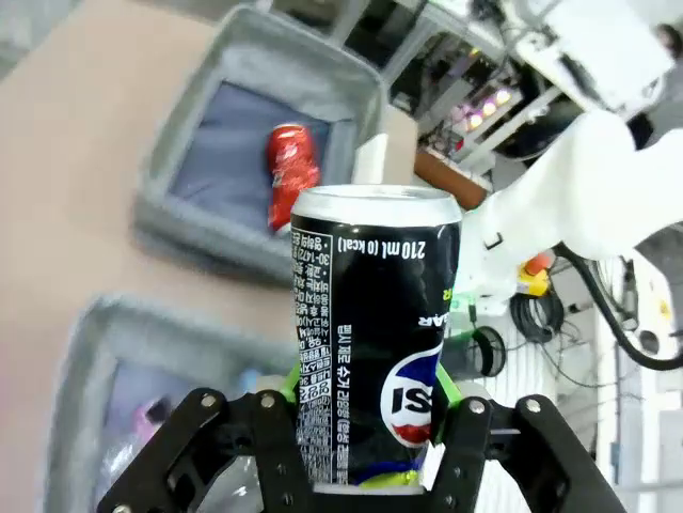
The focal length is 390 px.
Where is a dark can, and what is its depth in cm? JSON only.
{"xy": [376, 248], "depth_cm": 9.5}
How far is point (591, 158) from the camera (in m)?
0.36
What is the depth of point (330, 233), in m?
0.10
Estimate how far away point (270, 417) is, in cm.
10.2
